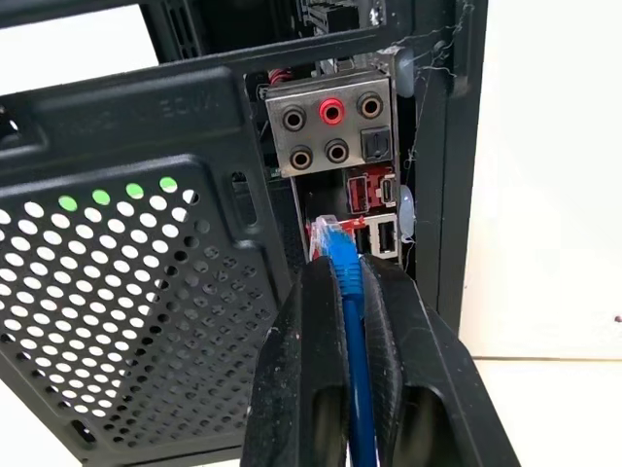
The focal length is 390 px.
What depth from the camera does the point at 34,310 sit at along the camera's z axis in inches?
5.28

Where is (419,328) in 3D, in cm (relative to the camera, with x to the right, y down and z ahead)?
(2.0, 1.7, 6.8)

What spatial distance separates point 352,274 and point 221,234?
0.164ft

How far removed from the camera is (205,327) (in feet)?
0.473

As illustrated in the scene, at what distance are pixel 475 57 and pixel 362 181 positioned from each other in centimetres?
4.6

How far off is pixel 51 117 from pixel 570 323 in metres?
0.274

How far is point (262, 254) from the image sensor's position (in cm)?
13.1

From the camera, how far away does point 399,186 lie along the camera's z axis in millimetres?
126

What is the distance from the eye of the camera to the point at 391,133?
0.382 ft

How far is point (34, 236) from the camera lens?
11.9 cm

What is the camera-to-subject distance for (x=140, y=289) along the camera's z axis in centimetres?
13.4

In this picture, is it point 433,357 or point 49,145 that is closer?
point 433,357

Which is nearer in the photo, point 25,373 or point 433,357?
point 433,357

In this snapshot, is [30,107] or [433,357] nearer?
[433,357]

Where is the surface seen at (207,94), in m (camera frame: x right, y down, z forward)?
(-0.027, -0.037, 0.103)

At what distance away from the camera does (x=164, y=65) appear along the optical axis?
0.325 feet

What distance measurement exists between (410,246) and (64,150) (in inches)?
4.43

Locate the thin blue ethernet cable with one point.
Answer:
(346, 264)

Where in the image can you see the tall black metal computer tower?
(427, 146)
